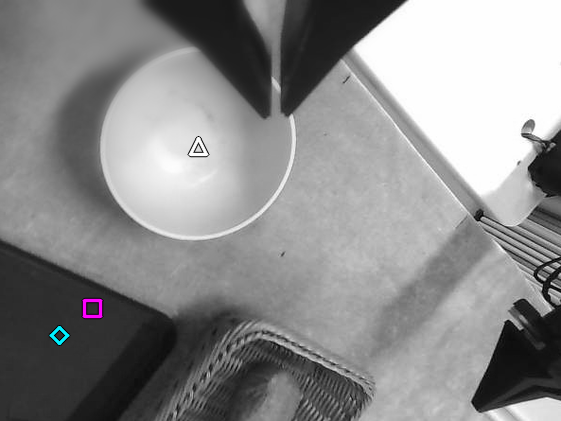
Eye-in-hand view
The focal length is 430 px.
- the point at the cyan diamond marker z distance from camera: 322 millimeters
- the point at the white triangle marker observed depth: 310 millimeters
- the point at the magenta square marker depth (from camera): 324 millimeters
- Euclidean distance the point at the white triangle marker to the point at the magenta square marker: 147 millimeters
